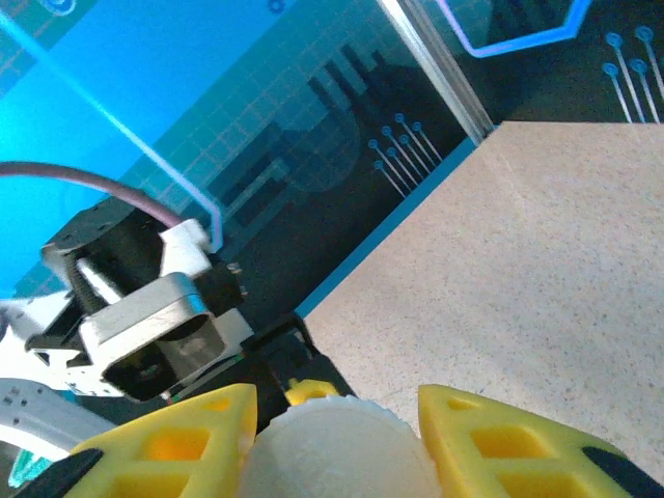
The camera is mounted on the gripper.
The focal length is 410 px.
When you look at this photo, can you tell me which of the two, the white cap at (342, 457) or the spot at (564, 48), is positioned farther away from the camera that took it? the spot at (564, 48)
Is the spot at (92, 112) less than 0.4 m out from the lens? no
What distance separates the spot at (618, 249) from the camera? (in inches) 17.1 in
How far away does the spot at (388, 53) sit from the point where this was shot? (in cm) 76.1 cm
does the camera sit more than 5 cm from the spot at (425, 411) yes
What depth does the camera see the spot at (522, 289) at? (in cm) 48.5 cm
